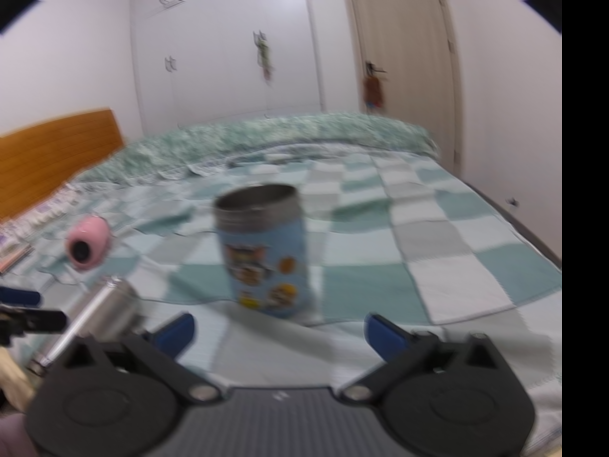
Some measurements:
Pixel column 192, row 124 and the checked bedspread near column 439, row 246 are 2348 millimeters apart.
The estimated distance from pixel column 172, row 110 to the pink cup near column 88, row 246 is 2192 millimeters.
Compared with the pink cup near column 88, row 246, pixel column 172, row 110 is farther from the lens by 1623 millimeters.
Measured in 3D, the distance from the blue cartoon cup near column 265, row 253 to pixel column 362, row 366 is 115 millimeters.
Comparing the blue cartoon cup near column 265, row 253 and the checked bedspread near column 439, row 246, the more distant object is the checked bedspread.
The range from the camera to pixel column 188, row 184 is 820 millimeters.
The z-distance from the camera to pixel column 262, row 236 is 201 millimeters.
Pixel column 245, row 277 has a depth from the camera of 220 millimeters.
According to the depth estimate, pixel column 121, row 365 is 76 millimeters from the camera.
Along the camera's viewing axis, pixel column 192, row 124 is 2060 millimeters out.
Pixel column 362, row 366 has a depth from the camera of 176 millimeters.
